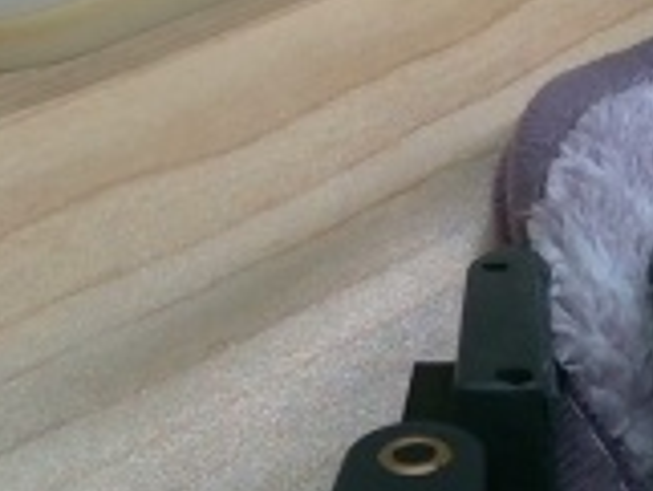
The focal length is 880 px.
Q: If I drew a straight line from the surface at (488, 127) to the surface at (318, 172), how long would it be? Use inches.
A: 1.1 in
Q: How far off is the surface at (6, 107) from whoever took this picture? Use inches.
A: 5.4 in
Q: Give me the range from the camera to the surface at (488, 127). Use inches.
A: 5.3 in
